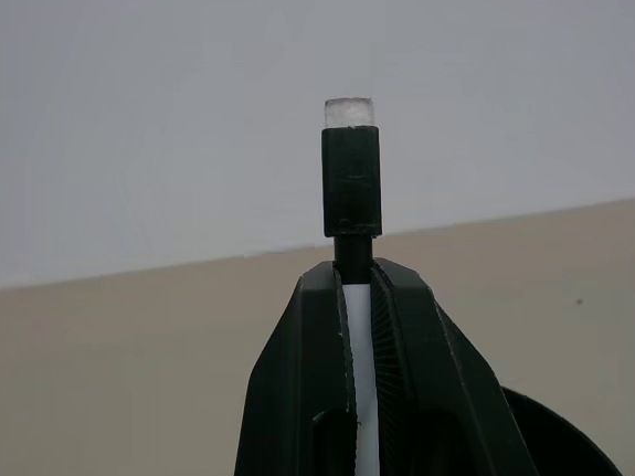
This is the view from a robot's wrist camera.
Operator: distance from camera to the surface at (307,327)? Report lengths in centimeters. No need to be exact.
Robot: 7
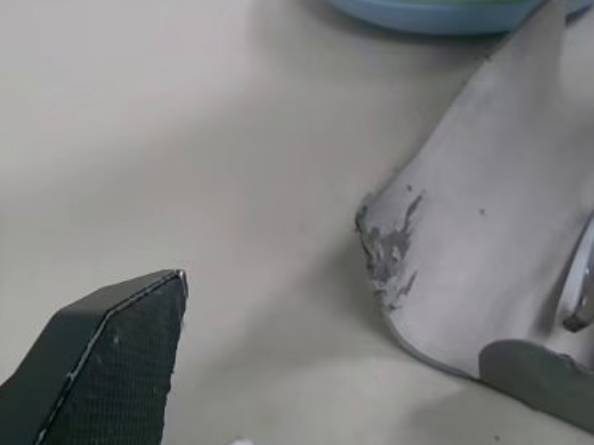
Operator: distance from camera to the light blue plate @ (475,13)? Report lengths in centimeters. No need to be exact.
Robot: 28
